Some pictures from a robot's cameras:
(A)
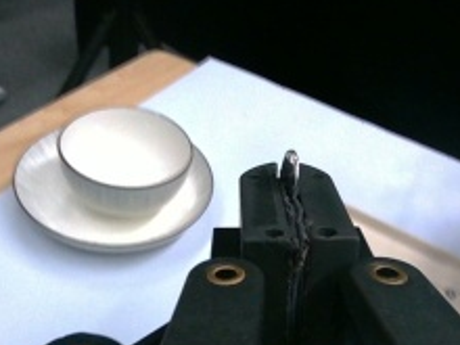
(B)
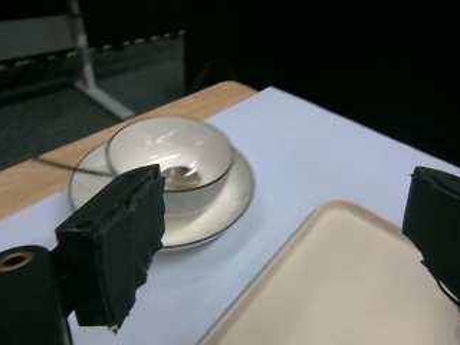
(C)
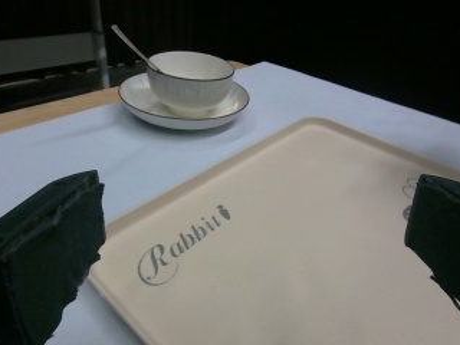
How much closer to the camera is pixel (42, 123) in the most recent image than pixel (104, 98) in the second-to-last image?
131.9 cm
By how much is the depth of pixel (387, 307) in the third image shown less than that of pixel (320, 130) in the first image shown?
38.5 cm
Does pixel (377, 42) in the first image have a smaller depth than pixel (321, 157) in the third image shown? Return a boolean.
false
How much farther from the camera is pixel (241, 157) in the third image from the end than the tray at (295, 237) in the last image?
26.4 cm
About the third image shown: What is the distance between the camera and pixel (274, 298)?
around 22.1 cm
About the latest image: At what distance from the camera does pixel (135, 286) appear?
around 21.5 cm
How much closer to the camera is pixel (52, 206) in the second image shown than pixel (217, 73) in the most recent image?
11.3 cm
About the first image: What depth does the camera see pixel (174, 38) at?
around 158.1 cm
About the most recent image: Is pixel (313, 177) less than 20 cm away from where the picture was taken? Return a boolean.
false
